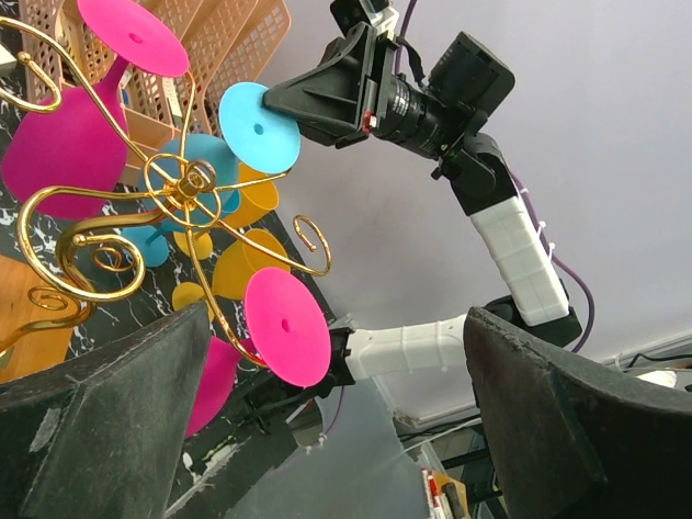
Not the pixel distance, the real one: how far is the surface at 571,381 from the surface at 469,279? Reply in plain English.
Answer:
Taking depth into account, the surface at 571,381 and the surface at 469,279 are 78.7cm apart.
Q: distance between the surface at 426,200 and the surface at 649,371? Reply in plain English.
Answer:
The estimated distance from the surface at 649,371 to the surface at 426,200 is 47.7cm.
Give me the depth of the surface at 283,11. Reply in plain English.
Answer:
The camera sees the surface at 283,11 at a depth of 78.1cm.
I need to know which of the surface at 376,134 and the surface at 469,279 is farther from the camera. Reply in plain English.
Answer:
From the camera's viewpoint, the farther of the surface at 376,134 and the surface at 469,279 is the surface at 469,279.
